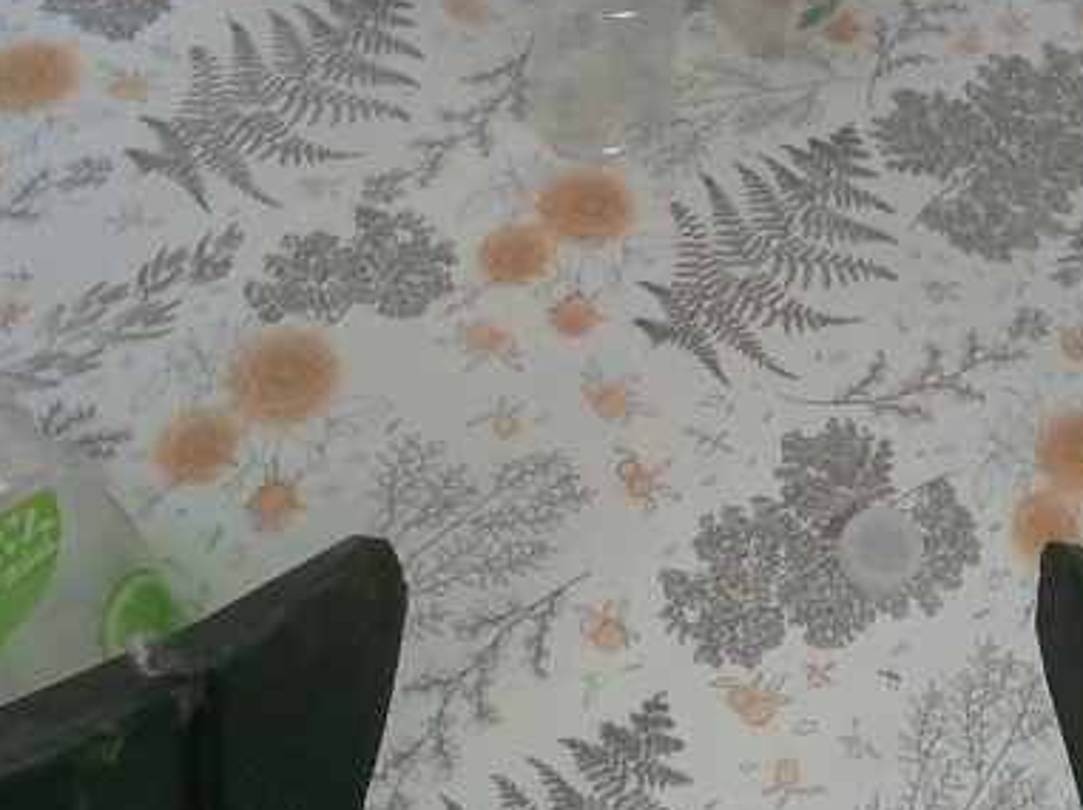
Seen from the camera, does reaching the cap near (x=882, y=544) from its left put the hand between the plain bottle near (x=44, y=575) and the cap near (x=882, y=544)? Yes.
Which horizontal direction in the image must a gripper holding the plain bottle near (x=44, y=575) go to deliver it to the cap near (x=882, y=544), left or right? Right.
